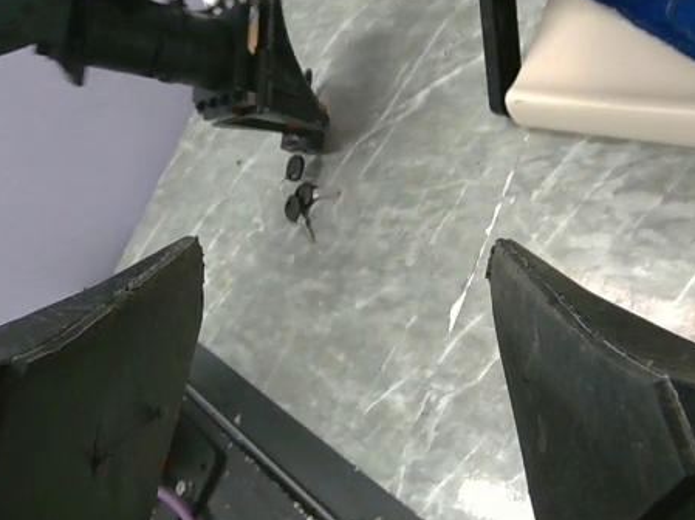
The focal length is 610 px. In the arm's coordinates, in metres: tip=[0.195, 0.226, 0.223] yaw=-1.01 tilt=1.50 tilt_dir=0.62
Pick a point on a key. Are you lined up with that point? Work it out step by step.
Key: pixel (301, 205)
Spot straight below the gripper: (674, 411)
Error right in the image ≈ -0.258 m
Error up in the image ≈ 0.212 m
Image right, in the arm's axes = (cos(yaw), sin(yaw)) = (cos(-1.01), sin(-1.01)) = (0.532, -0.847)
Image up, in the arm's axes = (-sin(yaw), cos(yaw)) = (0.847, 0.532)
Move = error right * image right + error up * image up = -0.258 * (0.532, -0.847) + 0.212 * (0.847, 0.532) = (0.042, 0.331) m
Target = tip + move = (0.195, 0.226) + (0.042, 0.331) = (0.237, 0.557) m
Length of the move = sqrt(0.042^2 + 0.331^2) = 0.334 m
Lined up (within 0.02 m)? 0.334 >= 0.02, so no
